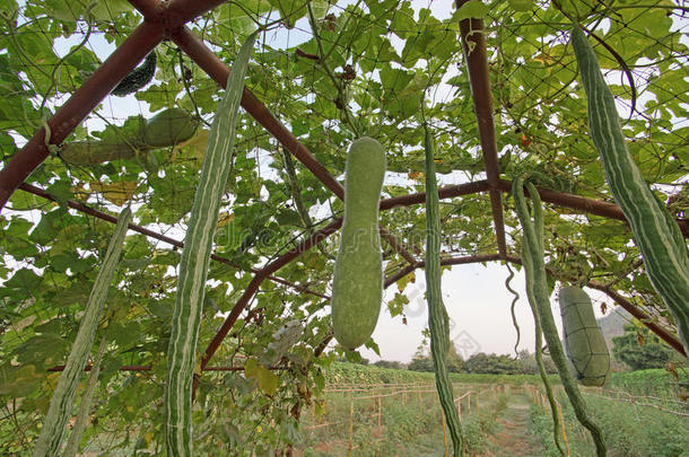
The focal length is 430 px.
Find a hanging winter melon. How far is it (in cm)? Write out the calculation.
Position in the image: (583, 337)
Opposite edges: (569, 287), (599, 386)
Apparent span = √((599 − 569)² + (386 − 287)²) = 103 px
Actual span ≈ 40.4 cm
Distance = focal length × actual span / apparent span = 430 × 40.4 / 103 = 168.7 cm
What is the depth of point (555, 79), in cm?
151.9
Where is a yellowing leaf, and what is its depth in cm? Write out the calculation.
Position in the image: (115, 191)
Opposite edges: (90, 189), (133, 192)
Apparent span = √((133 − 90)² + (192 − 189)²) = 43 px
Actual span ≈ 15.9 cm
Distance = focal length × actual span / apparent span = 430 × 15.9 / 43 = 159.0 cm
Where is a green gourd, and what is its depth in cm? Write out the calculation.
Position in the image: (358, 247)
Opposite edges: (351, 349), (365, 137)
Apparent span = √((365 − 351)² + (349 − 137)²) = 212 px
Actual span ≈ 46.9 cm
Distance = focal length × actual span / apparent span = 430 × 46.9 / 212 = 95.1 cm
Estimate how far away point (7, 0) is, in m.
1.290
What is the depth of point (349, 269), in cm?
92.5
